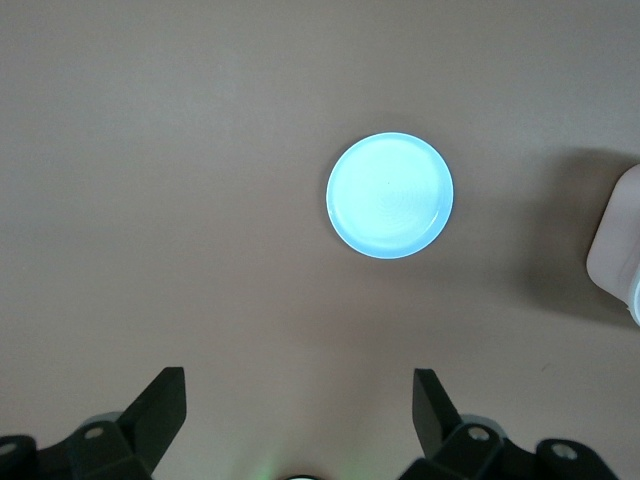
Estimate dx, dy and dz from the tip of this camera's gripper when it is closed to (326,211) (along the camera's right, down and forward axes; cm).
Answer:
(1.5, -11.2, 43.1)

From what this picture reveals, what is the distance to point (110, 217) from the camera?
2.013ft

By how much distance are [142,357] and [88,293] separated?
0.141m

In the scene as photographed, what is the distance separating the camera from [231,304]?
0.638m

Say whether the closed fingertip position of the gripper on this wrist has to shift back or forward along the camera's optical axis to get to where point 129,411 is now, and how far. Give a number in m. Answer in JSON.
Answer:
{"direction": "back", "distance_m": 0.047}

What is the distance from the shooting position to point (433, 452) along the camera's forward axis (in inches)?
4.75

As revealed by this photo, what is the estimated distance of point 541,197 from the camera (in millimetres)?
576

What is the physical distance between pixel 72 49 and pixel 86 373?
530mm

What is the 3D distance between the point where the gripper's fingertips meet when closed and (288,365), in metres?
0.519

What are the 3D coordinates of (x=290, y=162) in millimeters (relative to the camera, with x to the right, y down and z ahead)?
(-49, -122, 581)

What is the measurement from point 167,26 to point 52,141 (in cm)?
25.1

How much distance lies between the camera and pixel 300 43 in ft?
1.778

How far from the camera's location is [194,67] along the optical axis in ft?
1.823

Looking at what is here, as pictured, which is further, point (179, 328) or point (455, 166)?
point (179, 328)

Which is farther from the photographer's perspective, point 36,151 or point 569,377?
point 569,377

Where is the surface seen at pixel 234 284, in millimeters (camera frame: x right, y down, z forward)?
(-144, 65, 630)

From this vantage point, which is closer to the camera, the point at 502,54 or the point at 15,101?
the point at 502,54

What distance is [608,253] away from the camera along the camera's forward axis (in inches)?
21.03

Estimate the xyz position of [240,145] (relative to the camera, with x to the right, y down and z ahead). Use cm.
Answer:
(-12.3, -14.7, 57.8)

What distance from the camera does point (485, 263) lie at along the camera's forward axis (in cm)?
60.3

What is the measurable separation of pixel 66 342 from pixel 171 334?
0.625ft

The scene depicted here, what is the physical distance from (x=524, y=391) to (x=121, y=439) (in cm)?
70.4

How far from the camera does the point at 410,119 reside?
0.559 metres

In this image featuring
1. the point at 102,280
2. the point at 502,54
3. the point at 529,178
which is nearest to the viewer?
the point at 502,54

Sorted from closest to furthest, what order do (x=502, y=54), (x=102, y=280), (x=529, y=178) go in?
1. (x=502, y=54)
2. (x=529, y=178)
3. (x=102, y=280)

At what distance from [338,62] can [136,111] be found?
1.007ft

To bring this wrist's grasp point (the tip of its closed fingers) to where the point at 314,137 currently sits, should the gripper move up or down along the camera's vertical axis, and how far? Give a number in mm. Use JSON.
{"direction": "up", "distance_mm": 219}
